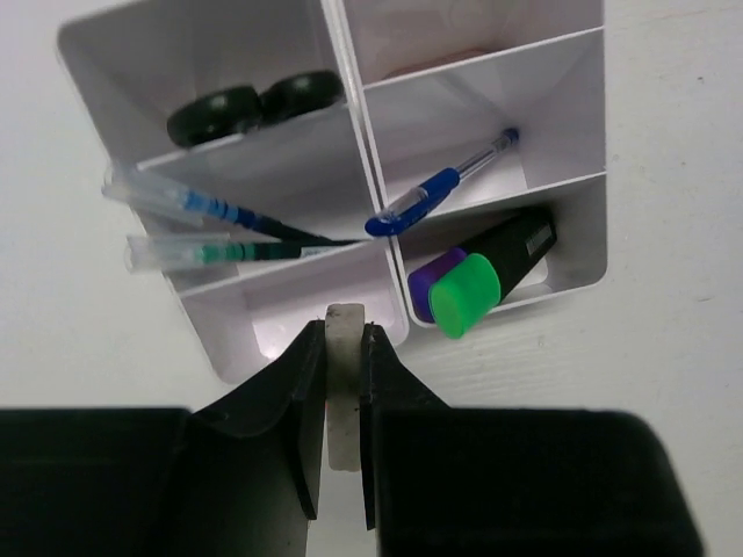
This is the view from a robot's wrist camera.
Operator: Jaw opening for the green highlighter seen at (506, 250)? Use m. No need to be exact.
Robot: around 0.03 metres
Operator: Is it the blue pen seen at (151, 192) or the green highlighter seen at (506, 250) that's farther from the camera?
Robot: the green highlighter
